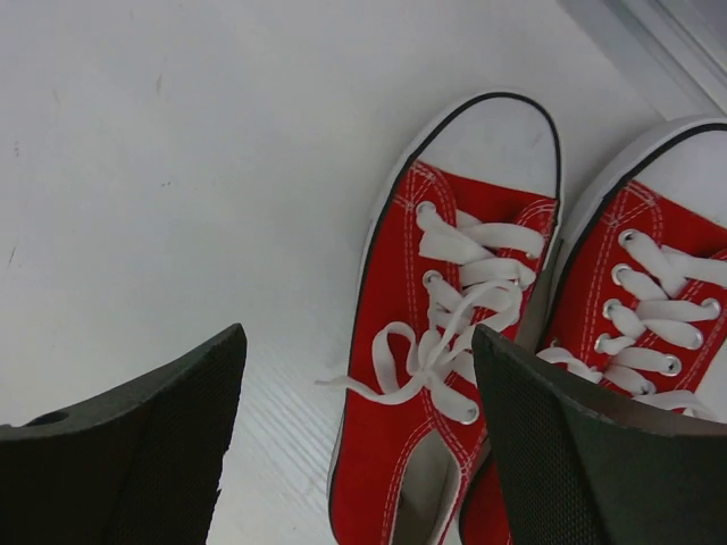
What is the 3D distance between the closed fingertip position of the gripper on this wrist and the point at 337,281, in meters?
0.103

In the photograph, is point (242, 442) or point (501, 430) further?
point (242, 442)

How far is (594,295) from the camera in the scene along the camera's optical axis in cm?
19.9

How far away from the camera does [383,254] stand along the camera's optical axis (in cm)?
21.7

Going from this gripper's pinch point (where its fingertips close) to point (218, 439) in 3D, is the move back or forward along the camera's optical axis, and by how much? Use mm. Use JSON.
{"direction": "back", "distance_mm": 29}

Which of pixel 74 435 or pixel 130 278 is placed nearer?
pixel 74 435

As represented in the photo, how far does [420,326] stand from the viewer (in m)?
0.208

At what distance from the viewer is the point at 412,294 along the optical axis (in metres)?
0.211

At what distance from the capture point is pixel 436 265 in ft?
0.680

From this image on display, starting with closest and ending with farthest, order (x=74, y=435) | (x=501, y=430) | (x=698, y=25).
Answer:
1. (x=74, y=435)
2. (x=501, y=430)
3. (x=698, y=25)

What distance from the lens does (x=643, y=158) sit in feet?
0.674

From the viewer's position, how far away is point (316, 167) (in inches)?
9.85

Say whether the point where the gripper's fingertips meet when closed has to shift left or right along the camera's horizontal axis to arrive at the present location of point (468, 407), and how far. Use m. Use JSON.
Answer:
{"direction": "right", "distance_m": 0.045}

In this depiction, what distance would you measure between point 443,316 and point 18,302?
25.0cm

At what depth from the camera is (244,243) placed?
0.831 ft

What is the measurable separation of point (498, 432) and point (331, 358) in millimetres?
144

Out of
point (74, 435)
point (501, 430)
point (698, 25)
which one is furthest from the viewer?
point (698, 25)

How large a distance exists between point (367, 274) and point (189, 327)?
0.113 meters

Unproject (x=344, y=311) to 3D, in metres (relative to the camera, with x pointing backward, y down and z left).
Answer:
(-0.250, 0.021, 0.009)

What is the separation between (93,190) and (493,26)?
24.7cm

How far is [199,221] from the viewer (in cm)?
25.5

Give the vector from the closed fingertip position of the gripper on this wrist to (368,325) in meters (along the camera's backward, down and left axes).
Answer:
(-0.068, 0.004, -0.005)

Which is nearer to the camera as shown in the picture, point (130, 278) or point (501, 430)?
point (501, 430)

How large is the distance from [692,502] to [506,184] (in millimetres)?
170

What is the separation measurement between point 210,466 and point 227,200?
17.2cm

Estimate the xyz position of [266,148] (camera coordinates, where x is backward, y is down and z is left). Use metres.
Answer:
(-0.252, -0.071, 0.054)

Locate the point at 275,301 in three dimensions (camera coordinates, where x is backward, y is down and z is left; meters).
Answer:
(-0.253, 0.016, 0.049)
